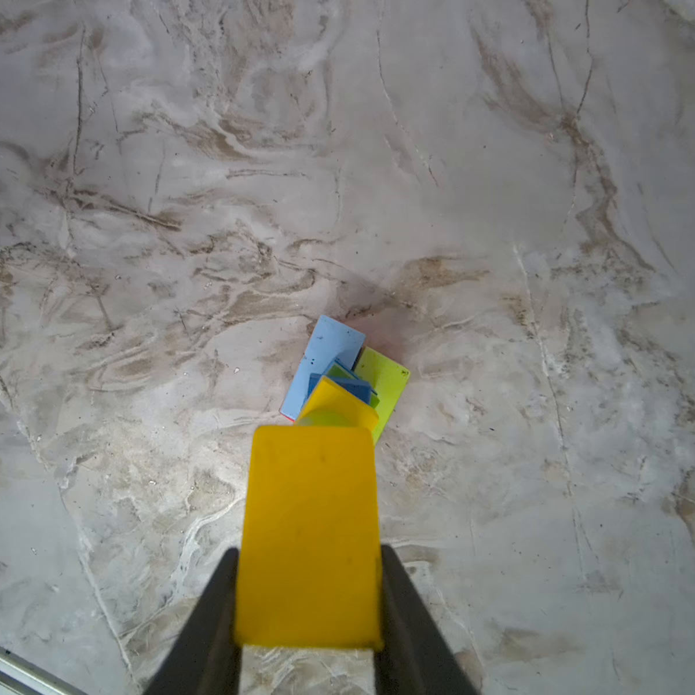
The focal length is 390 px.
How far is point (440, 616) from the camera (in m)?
0.283
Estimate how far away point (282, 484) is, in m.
0.087
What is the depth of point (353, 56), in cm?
25.7
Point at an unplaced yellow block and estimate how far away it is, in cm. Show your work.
Pixel: (311, 563)
Edges: (243, 535), (379, 538)
Size in pixels = sqrt((379 - 243)^2 + (538 - 535)^2) = 136 px
Real size: about 2.9 cm
Depth = focal length * real size / size in pixels = 390 * 2.9 / 136 = 8.3 cm
